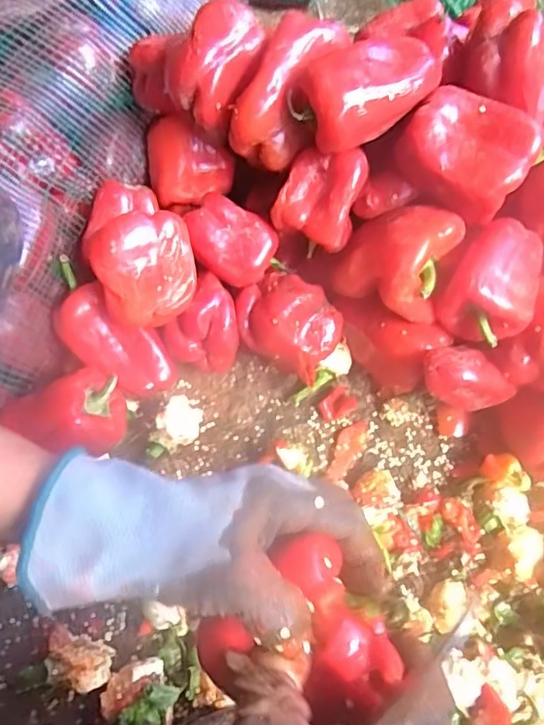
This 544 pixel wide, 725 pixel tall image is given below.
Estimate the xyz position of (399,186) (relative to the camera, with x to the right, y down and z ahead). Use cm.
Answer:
(10.2, -13.9, 45.5)

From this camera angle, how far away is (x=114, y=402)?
1.585 feet

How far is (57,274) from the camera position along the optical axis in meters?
0.51

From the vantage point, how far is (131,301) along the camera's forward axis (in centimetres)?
46.4

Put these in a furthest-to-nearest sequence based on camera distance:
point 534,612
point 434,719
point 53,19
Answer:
1. point 53,19
2. point 534,612
3. point 434,719

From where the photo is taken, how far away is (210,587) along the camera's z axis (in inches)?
8.51

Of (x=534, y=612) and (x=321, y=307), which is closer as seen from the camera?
(x=534, y=612)

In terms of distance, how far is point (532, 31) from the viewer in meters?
0.38

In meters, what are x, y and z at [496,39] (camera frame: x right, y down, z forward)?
(0.151, -0.216, 0.390)

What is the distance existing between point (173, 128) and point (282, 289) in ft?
0.59

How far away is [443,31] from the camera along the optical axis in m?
0.42

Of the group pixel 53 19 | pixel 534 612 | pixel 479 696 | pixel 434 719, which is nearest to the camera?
pixel 434 719

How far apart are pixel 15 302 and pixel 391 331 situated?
1.051ft

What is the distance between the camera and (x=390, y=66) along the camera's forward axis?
0.40 m

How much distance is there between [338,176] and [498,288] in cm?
14.8

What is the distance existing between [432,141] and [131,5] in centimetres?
28.2

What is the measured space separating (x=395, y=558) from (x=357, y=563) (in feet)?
0.71

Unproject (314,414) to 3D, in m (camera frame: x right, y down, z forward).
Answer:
(0.041, 0.050, 0.535)

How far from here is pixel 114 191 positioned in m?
0.52

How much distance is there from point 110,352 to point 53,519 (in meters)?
0.30

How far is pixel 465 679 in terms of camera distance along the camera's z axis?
14.14 inches

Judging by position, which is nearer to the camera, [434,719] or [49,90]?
[434,719]

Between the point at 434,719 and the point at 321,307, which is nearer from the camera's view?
the point at 434,719
